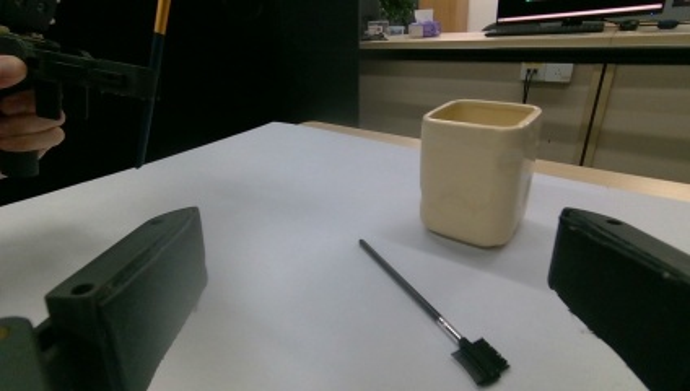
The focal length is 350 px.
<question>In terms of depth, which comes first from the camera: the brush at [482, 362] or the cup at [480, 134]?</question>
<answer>the brush</answer>
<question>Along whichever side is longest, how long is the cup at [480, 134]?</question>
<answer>roughly 0.13 metres</answer>
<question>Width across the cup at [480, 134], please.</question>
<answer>roughly 0.09 metres</answer>
